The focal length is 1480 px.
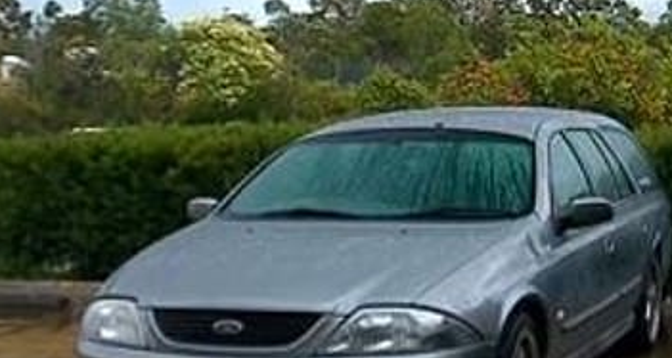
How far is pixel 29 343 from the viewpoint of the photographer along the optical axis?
393 inches

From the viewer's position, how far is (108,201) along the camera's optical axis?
12105 mm

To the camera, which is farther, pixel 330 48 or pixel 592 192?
pixel 330 48

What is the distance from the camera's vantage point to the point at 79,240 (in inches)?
482

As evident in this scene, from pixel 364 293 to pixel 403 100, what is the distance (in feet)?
43.1

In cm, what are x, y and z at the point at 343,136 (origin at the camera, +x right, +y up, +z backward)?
(4, 22, -769)

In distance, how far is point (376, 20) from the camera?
124 feet

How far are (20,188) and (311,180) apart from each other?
5.85 meters

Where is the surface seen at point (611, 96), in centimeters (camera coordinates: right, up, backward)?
(325, 97, -1745)

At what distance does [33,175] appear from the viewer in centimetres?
1253

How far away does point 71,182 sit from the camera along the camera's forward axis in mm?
12345

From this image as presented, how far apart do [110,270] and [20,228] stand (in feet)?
3.06

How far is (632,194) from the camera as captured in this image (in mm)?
8640

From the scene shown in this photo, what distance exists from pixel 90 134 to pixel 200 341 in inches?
274

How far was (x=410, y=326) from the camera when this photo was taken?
5651mm

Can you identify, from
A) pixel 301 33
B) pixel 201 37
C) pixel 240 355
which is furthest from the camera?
pixel 301 33

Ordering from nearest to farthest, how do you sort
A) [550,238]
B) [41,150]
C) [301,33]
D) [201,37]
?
[550,238]
[41,150]
[201,37]
[301,33]

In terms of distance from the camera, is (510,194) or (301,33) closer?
(510,194)

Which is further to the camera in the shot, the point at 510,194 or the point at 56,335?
the point at 56,335

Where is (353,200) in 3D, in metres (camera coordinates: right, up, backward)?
(0.08, -0.10, -7.02)

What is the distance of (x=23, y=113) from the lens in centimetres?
2673

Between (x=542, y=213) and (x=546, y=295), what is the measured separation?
1.57 feet

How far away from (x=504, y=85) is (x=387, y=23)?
19.8 m
